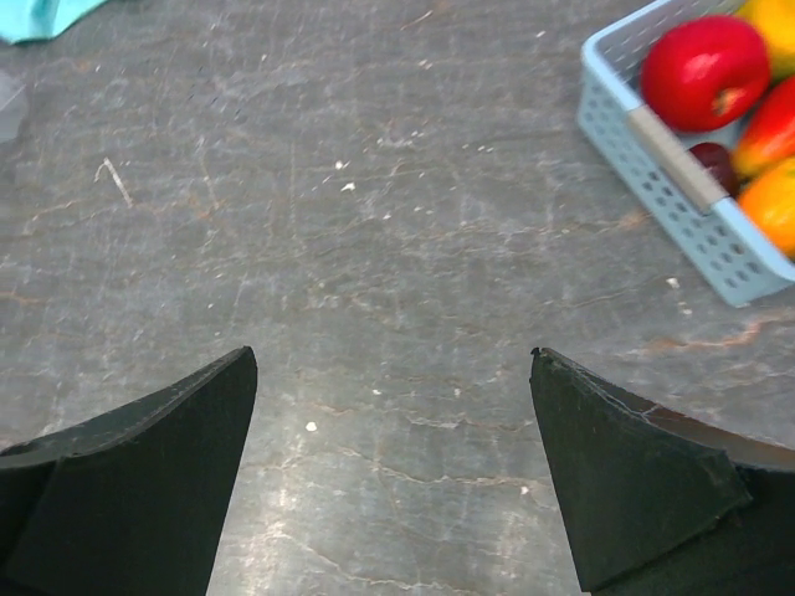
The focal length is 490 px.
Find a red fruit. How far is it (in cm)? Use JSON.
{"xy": [702, 71], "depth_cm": 32.6}
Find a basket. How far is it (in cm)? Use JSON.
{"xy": [671, 162], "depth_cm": 29.6}
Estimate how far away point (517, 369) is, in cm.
35.2
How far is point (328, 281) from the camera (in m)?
0.40
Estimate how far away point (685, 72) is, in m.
0.33
